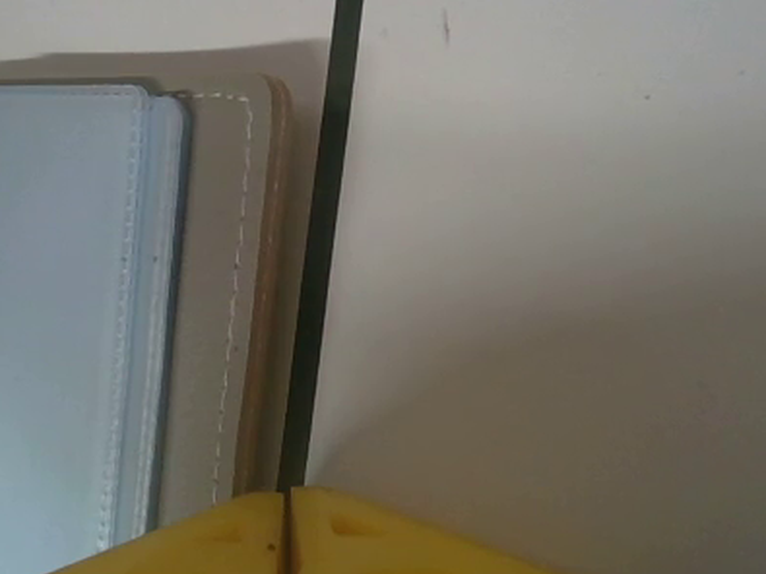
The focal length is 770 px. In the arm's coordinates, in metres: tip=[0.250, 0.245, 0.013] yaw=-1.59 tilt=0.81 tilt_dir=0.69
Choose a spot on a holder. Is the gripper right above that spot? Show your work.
Holder: at (225, 297)
Where the gripper would land: (301, 524)
Offset right in the image ≈ -0.005 m
Offset up in the image ≈ 0.028 m
Image right, in the arm's axes = (cos(yaw), sin(yaw)) = (cos(-1.59), sin(-1.59)) = (-0.019, -1.000)
Image up, in the arm's axes = (-sin(yaw), cos(yaw)) = (1.000, -0.019)
Move = offset right · image right + offset up · image up = -0.005 · (-0.019, -1.000) + 0.028 · (1.000, -0.019) = (0.028, 0.004) m
New position = tip + move = (0.250, 0.245) + (0.028, 0.004) = (0.278, 0.249) m
Length of the move = √(0.028² + 0.004²) = 0.028 m
Lined up (within 0.02 m)? 0.028 ≥ 0.02, so no
